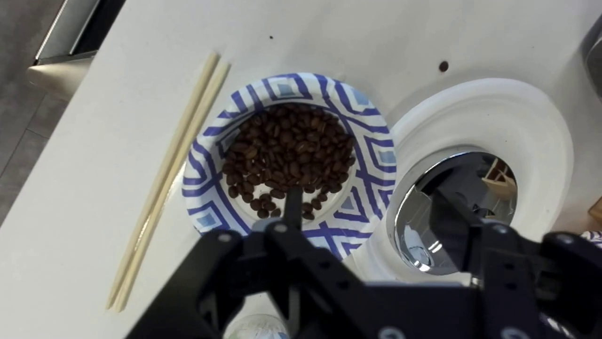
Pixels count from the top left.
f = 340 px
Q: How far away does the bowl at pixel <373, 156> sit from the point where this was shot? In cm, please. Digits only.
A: 25.4
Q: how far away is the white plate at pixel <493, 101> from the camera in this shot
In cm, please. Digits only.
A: 27.9
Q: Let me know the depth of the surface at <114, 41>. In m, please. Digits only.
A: 0.220
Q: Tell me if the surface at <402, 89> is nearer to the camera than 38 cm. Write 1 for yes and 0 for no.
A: 1
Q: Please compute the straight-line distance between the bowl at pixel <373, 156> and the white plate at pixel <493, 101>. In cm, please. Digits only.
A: 11.4
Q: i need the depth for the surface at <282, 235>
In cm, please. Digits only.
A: 11.7
